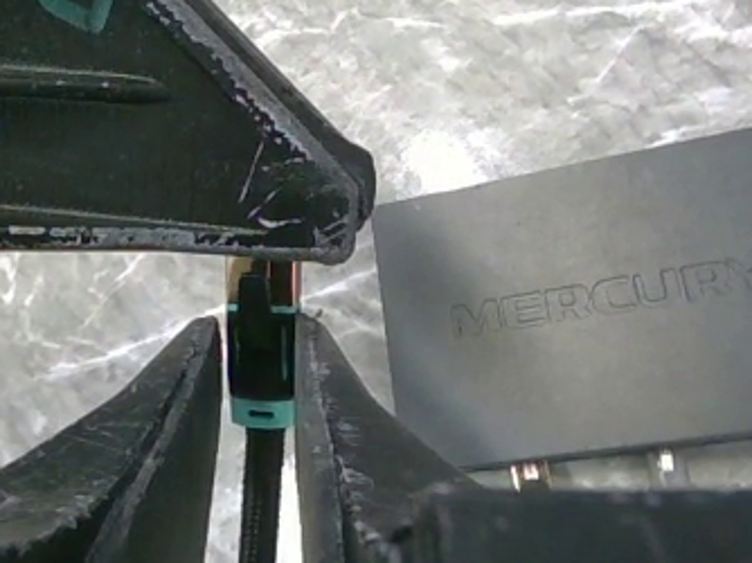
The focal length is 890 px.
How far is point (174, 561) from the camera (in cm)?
9.3
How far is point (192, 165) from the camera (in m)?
0.135
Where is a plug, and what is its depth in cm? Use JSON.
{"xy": [264, 338], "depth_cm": 14.2}
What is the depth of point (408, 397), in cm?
31.0
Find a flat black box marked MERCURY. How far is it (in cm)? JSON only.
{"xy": [651, 291], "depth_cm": 29.1}
